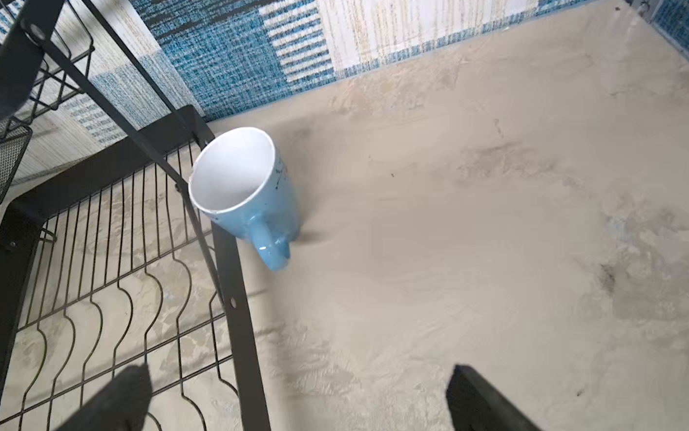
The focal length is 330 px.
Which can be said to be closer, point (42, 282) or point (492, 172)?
point (492, 172)

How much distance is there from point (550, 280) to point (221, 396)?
28.3cm

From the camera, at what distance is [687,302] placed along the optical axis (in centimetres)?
26.3

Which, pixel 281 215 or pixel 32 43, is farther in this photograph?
pixel 281 215

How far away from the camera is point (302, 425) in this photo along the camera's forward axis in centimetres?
26.2

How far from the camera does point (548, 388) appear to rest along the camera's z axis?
0.829 feet

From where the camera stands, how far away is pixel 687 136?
0.316 metres

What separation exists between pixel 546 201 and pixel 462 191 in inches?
2.61

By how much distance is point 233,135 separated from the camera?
28.6 centimetres

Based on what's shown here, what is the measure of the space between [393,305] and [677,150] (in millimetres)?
261

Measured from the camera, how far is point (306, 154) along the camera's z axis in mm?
394

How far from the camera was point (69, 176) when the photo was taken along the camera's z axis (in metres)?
0.393

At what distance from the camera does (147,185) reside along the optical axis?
41.6 cm

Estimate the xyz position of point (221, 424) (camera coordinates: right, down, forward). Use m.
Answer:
(-0.104, 0.163, 0.270)

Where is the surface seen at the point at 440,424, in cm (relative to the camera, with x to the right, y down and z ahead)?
(6.6, 13.8, 25.2)

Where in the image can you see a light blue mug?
(246, 195)

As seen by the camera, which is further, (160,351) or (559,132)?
(559,132)

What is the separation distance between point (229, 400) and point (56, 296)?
0.887 ft
